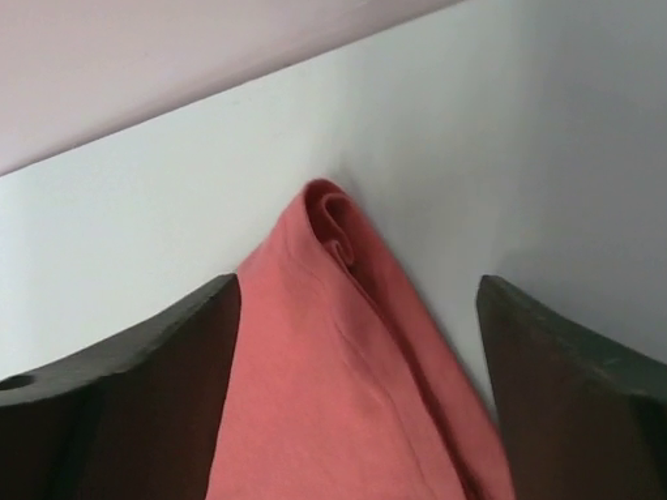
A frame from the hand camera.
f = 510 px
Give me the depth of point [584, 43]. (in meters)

0.135 meters

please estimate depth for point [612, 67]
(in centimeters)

13.0 centimeters

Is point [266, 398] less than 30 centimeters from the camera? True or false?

true

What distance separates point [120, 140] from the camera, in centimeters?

29.9 centimeters

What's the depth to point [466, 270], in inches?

6.3 inches

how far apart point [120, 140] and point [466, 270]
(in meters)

0.226 meters

